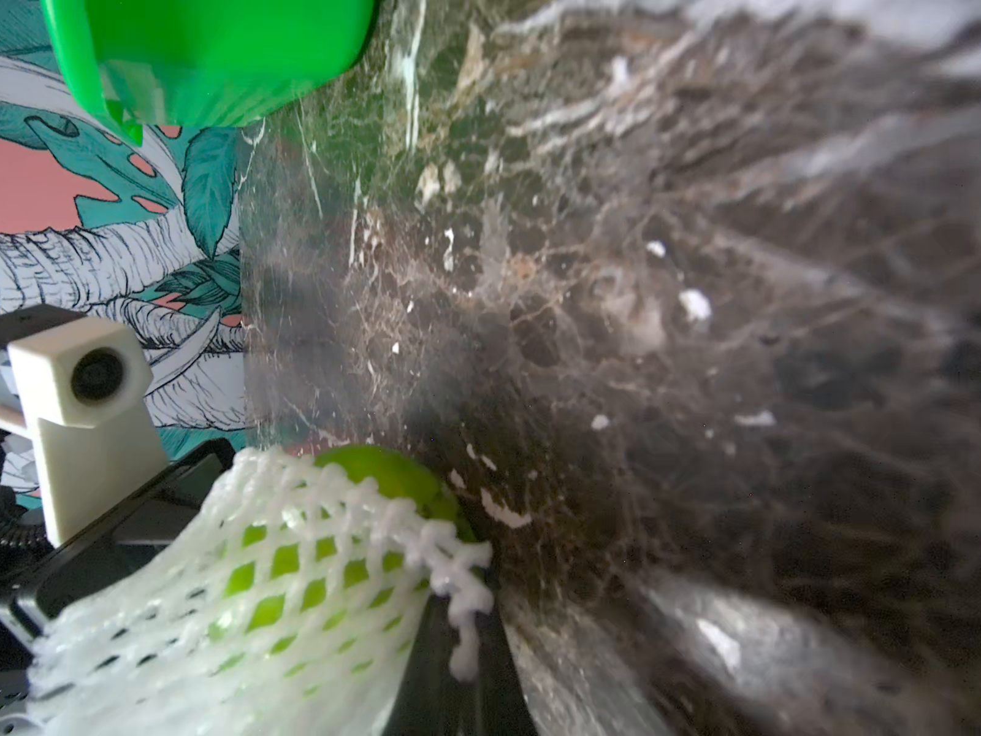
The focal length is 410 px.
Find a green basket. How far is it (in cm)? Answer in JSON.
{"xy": [159, 62], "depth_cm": 14.5}
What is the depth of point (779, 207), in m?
0.061
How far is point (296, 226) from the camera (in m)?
0.291
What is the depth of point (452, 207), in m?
0.131
